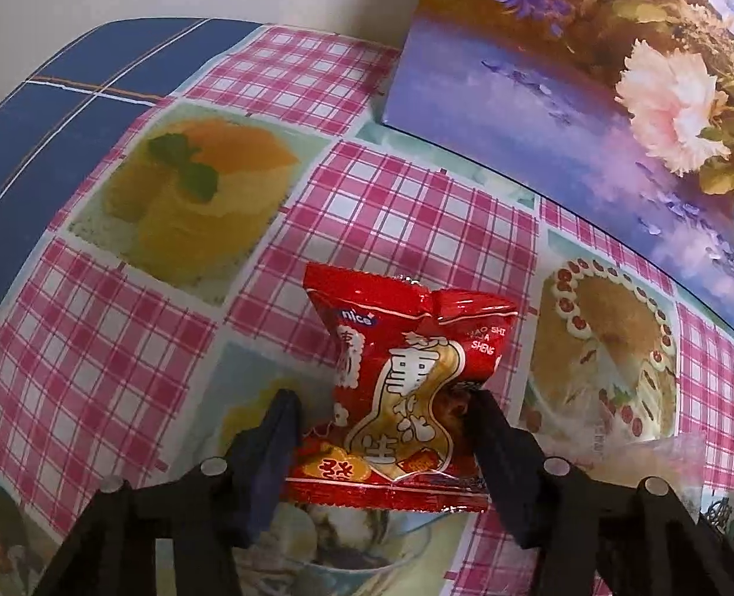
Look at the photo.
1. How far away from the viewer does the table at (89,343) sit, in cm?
12.5 cm
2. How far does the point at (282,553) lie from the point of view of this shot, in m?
0.105 m
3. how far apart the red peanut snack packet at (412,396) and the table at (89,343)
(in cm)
14.0 cm
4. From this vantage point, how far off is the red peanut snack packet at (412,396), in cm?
10.1 cm
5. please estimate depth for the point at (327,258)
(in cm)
15.8 cm
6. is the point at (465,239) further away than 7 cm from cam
Yes
